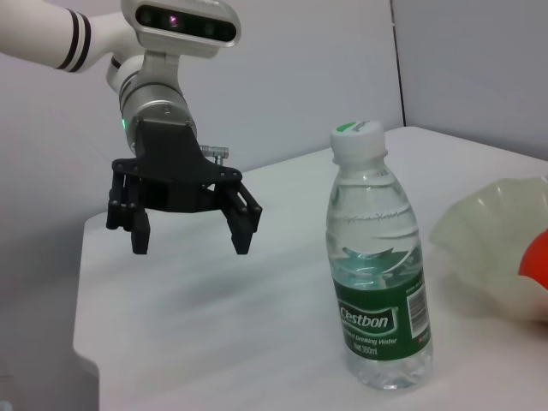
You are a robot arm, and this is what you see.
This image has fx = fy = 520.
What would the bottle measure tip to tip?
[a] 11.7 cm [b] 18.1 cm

[b]

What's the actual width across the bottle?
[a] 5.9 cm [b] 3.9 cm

[a]

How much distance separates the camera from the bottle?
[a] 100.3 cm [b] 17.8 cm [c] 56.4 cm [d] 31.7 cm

[d]

